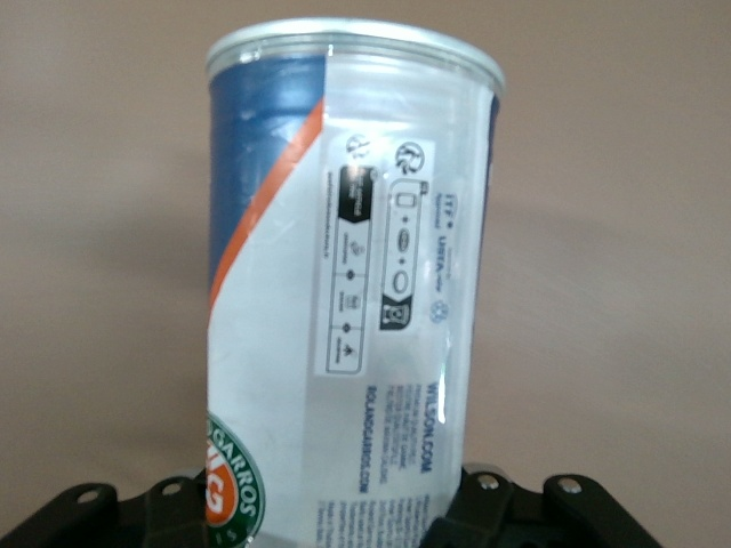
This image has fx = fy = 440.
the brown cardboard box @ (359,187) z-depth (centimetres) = not in view
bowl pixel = not in the image
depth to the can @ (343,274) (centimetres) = 7.9
